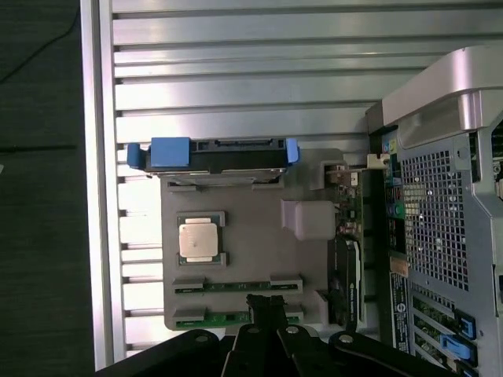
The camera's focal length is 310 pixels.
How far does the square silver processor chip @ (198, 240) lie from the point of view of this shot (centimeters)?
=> 35.0 centimeters
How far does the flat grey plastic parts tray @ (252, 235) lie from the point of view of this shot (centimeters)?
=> 36.4 centimeters
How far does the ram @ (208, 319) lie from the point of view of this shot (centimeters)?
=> 34.7 centimeters
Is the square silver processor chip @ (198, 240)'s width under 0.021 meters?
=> no
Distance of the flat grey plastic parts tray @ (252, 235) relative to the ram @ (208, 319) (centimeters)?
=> 10.6 centimeters
